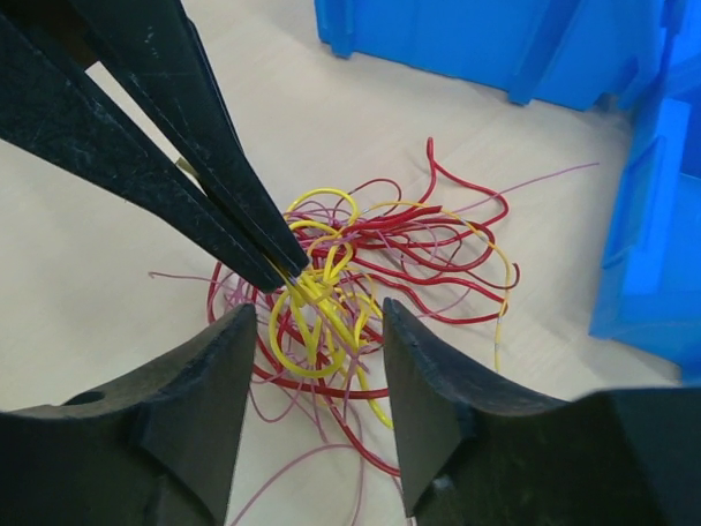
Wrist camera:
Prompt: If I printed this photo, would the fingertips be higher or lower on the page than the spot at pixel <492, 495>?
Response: In the photo, the fingertips appear higher than the spot at pixel <492, 495>.

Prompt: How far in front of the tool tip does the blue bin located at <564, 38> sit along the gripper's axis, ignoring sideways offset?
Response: It's 7.3 in.

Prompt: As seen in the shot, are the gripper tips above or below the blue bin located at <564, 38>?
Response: The gripper tips appear below the blue bin located at <564, 38> in the shot.

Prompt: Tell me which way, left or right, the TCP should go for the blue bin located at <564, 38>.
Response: Right for the blue bin located at <564, 38>.

